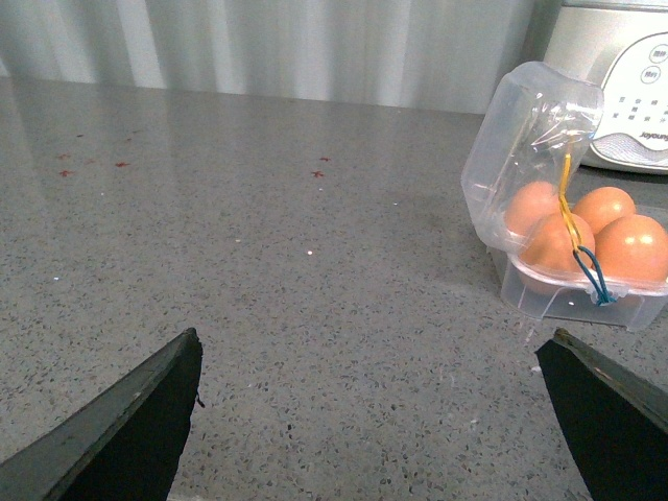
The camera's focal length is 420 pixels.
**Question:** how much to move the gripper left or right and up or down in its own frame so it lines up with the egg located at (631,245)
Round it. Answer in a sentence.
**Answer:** The alignment correction needed for the egg located at (631,245) in the gripper's frame is 17 centimeters to the right and 5 centimeters down.

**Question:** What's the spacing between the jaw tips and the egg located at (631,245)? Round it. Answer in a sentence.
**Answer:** The straight-line distance between the gripper tips and the egg located at (631,245) is 22 centimeters.

